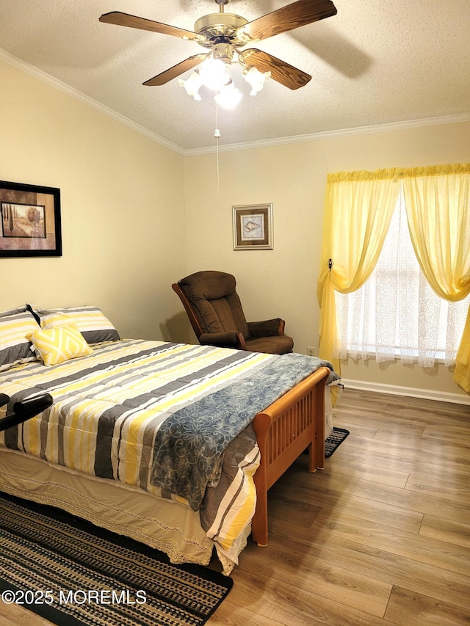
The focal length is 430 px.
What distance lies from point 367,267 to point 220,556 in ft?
10.3

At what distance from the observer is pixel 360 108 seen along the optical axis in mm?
3668

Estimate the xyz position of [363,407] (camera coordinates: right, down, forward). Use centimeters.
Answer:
(117, 87, 391)

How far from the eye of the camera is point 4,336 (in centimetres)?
272

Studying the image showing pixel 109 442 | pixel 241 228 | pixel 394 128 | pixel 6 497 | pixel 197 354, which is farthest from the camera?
pixel 241 228

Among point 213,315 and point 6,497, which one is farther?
point 213,315

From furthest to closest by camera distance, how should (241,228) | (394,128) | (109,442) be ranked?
(241,228), (394,128), (109,442)

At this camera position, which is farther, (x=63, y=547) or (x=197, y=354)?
(x=197, y=354)

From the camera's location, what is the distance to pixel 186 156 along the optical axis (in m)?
5.06

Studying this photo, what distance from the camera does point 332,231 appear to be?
14.2 feet

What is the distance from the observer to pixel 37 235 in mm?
3203

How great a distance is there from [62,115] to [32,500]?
9.13ft

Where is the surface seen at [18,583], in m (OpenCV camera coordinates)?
(-0.93, 1.16, 1.83)

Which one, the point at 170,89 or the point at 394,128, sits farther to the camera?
the point at 394,128

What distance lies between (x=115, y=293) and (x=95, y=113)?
61.8 inches

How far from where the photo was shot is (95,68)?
9.78ft

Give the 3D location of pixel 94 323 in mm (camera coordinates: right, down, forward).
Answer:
(-1110, 81, 3371)

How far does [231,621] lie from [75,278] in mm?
2764

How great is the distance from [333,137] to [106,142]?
2.21 m

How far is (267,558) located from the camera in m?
1.98

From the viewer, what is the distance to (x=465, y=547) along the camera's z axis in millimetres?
2037

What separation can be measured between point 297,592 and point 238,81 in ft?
10.3

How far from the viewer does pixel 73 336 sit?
2980 mm
